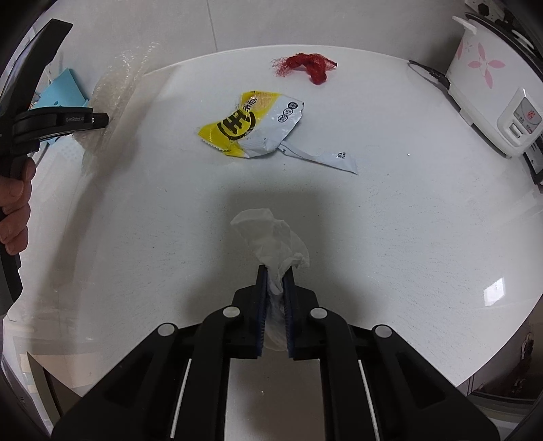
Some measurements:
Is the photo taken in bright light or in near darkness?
In bright light
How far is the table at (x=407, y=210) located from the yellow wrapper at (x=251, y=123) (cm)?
The vector from the table at (x=407, y=210) to the yellow wrapper at (x=251, y=123) has a length of 17.0 cm.
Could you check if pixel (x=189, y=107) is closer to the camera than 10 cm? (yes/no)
no
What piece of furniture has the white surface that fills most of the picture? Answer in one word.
Table
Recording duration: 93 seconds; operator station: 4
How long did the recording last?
93 seconds
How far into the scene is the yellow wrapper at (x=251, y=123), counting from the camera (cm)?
In camera coordinates, the yellow wrapper at (x=251, y=123) has a depth of 19.1 cm.
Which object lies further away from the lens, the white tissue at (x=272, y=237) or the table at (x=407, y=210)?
Between the white tissue at (x=272, y=237) and the table at (x=407, y=210), the more distant from the lens is the table.
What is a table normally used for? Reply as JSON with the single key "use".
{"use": "holding things at a convenient height"}
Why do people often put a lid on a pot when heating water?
A lid keeps the heat in, so the water boils sooner.
